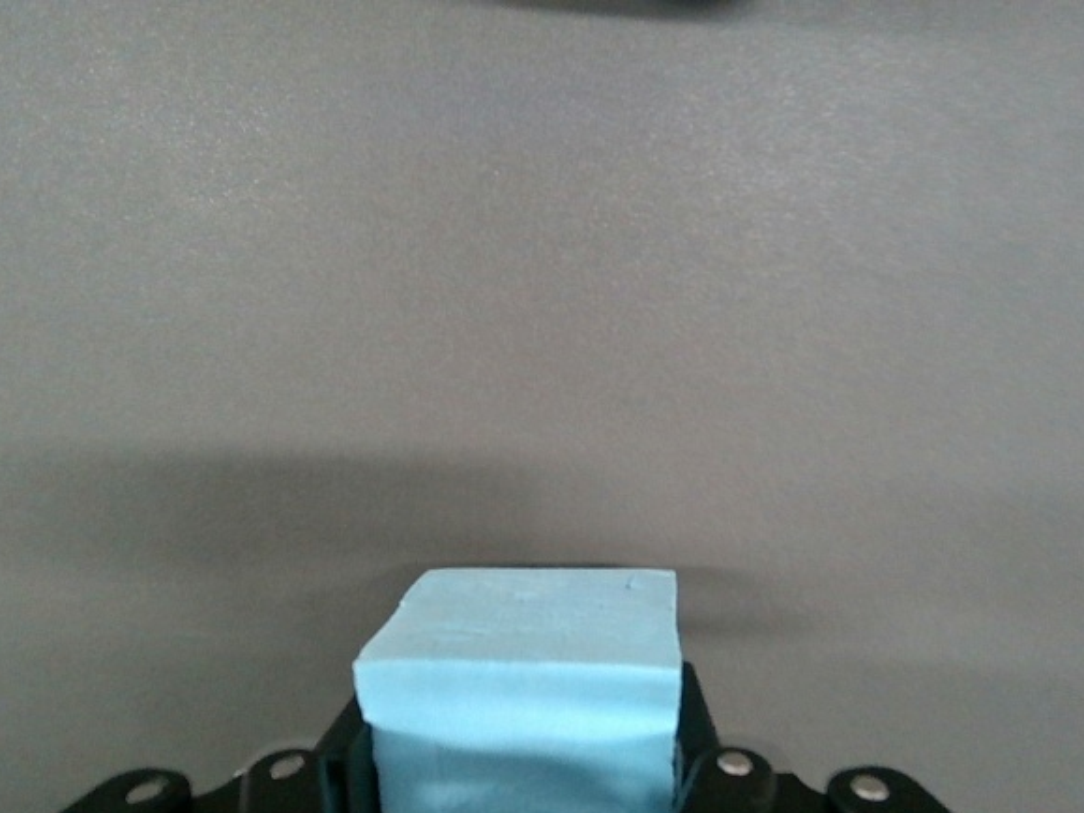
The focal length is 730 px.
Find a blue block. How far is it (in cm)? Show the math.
Position in the image: (519, 688)
Edge pixels: (375, 734), (674, 734)
Span in pixels = 674 − 375 = 299 px
Real span ≈ 5.1 cm
Distance from the camera = focal length × real span ÷ span in pixels = 730 × 5.1 ÷ 299 = 12.5 cm
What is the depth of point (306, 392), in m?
0.199
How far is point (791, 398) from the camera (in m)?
0.200
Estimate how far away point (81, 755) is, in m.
0.214
